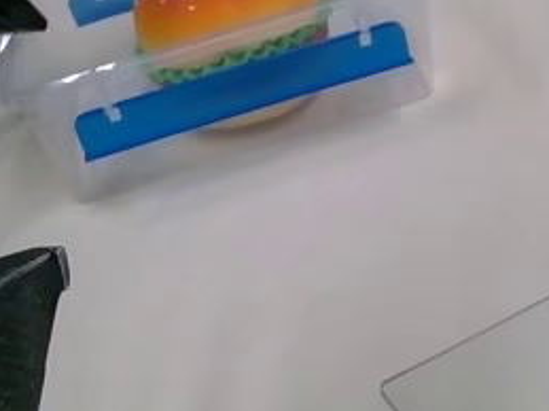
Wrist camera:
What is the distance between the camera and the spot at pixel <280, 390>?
28.9 cm

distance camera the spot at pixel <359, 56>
37.6 cm

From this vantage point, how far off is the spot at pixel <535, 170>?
34.7 cm

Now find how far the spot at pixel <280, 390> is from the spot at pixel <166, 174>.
15.4 cm

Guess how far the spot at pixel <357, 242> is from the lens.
33.9 cm

